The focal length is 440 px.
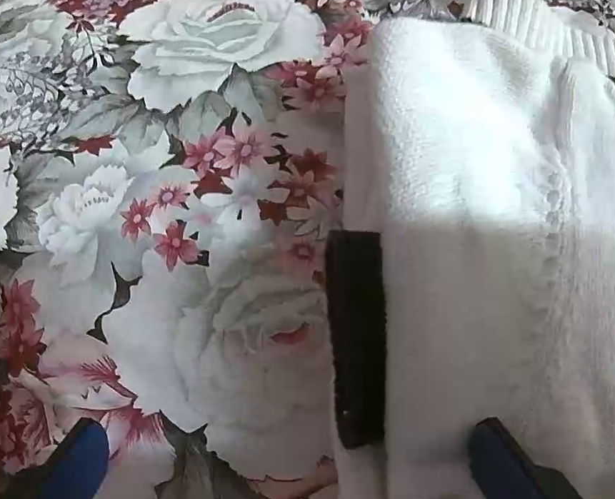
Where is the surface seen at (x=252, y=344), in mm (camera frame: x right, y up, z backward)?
(-19, -33, -150)

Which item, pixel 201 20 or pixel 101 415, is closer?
pixel 101 415

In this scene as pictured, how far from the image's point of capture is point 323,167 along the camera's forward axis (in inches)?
7.10

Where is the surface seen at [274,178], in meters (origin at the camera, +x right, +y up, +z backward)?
(-0.013, 0.029, -0.177)

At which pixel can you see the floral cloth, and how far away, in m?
(6, 188), 0.171 m

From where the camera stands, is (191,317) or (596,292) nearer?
(596,292)

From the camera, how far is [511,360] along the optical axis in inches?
4.39

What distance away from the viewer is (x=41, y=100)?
190 millimetres

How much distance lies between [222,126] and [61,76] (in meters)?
0.10

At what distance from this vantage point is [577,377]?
0.11 metres

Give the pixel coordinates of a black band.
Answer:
[356,332]

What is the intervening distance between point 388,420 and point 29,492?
0.295ft

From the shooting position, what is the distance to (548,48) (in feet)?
0.51

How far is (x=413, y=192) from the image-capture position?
0.397 feet

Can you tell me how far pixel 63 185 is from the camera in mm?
172

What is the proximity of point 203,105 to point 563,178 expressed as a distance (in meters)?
0.15

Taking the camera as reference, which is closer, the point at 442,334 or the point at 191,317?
the point at 442,334

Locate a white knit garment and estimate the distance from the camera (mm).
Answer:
(565, 260), 121 mm

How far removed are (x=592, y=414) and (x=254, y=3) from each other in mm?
236

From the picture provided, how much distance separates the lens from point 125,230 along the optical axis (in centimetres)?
16.4
